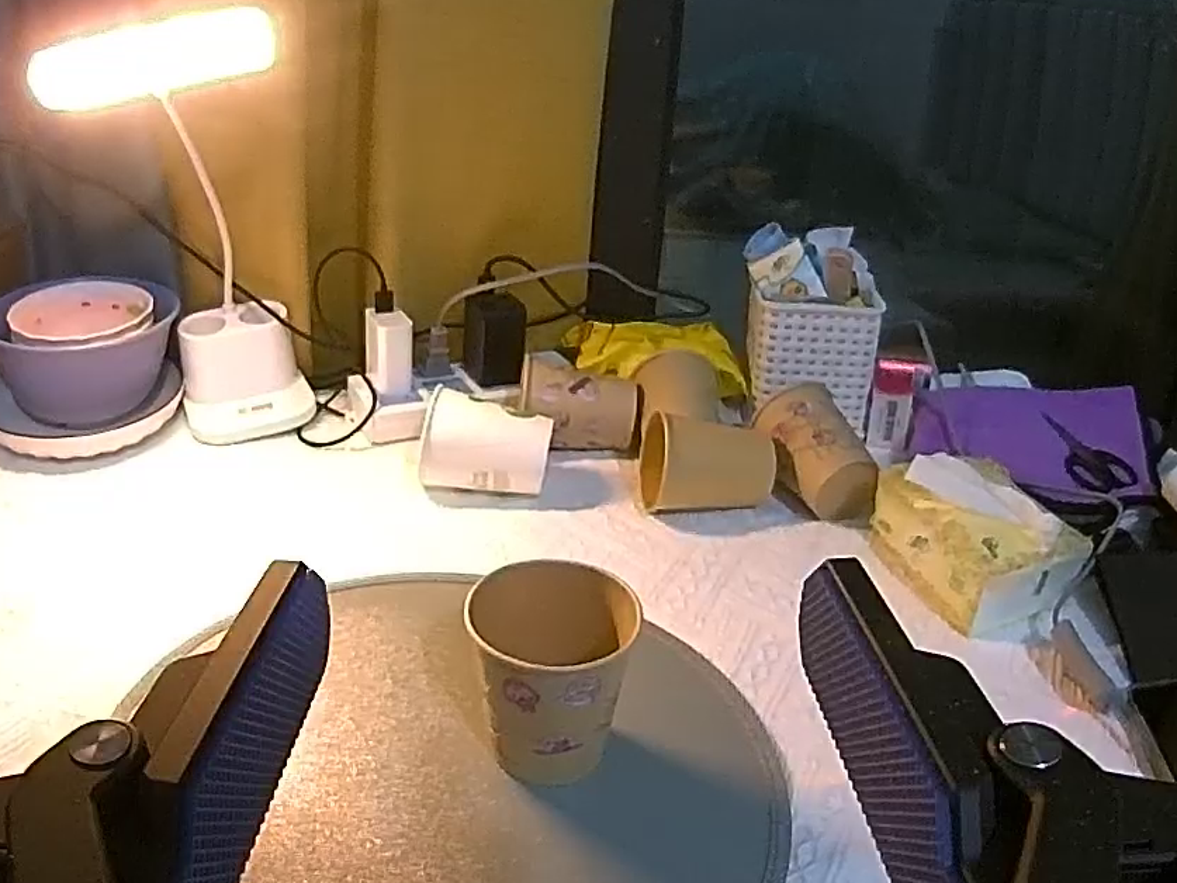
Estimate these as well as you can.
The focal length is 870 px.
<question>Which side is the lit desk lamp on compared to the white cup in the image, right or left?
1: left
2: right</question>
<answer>1: left</answer>
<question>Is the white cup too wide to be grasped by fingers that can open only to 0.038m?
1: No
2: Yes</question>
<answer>2: Yes</answer>
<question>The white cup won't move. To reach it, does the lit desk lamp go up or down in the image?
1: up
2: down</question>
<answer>2: down</answer>
